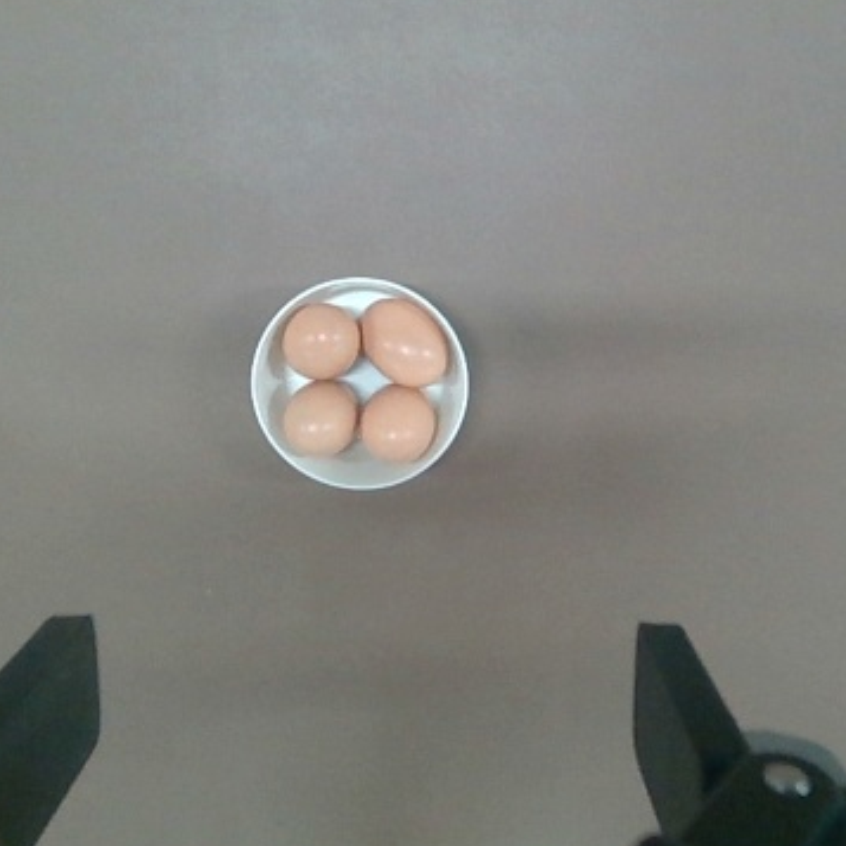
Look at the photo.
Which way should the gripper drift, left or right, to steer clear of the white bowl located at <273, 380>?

right

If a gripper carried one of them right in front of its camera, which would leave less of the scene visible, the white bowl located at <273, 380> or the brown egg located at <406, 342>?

the white bowl

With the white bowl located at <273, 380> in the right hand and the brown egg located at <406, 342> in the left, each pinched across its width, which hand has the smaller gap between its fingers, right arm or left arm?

left arm

